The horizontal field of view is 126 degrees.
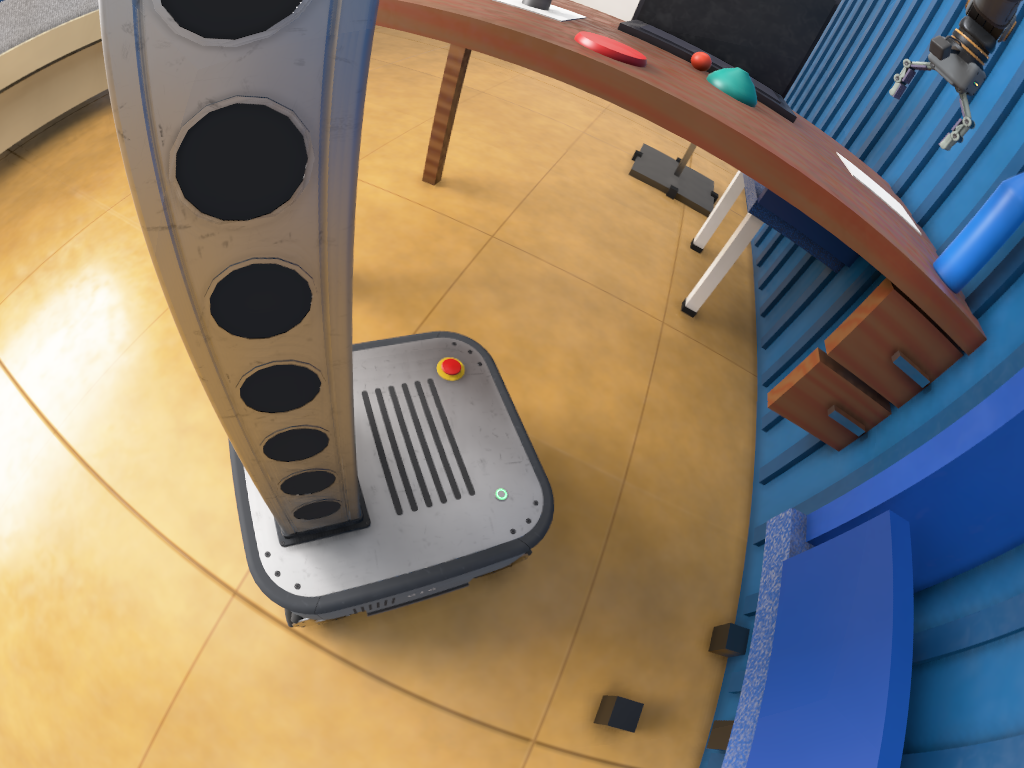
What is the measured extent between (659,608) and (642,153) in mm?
2063

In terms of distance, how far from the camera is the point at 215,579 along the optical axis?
67.6cm

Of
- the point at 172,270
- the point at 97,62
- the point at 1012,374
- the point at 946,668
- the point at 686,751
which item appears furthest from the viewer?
the point at 97,62

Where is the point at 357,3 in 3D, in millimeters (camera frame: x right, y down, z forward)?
(-56, -139, 123)

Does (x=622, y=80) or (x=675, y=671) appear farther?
(x=675, y=671)

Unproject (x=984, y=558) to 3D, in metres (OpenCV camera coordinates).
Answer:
(0.646, 0.239, 0.366)

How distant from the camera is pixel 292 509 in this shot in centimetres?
47.3

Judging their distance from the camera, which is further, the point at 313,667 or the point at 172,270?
the point at 313,667

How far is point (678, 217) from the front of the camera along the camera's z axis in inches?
73.69

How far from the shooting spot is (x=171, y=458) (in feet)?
2.52

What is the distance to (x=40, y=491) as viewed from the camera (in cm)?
60.7

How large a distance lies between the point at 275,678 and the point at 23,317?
3.944 ft

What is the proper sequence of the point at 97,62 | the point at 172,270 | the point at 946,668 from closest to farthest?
the point at 172,270
the point at 946,668
the point at 97,62

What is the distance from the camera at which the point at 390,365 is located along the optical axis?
74.7 centimetres

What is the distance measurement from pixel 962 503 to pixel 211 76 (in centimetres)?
69.3

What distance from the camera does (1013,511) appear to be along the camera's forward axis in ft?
0.98

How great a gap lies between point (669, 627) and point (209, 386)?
3.122 ft

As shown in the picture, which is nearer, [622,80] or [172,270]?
[172,270]

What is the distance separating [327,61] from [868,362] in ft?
2.93

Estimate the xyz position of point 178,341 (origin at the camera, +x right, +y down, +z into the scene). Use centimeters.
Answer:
(-79.8, -10.2, 91.1)

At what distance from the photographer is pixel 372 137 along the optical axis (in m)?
1.61

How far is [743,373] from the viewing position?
4.546 ft

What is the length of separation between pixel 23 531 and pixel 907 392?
1807 millimetres
